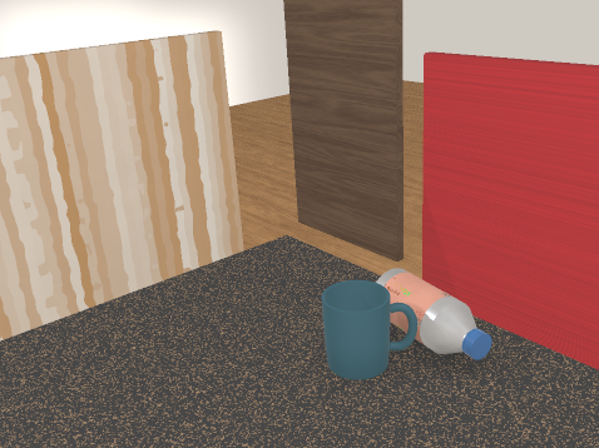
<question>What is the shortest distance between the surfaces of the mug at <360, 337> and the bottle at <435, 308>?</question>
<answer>0.9 centimeters</answer>
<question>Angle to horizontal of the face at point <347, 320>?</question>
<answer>89°</answer>
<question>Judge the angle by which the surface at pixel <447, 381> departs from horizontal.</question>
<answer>0°</answer>
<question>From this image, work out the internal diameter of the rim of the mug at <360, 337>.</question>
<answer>6.7 centimeters</answer>
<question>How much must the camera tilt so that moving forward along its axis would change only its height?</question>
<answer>68°</answer>
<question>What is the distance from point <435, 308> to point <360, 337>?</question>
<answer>9.5 centimeters</answer>
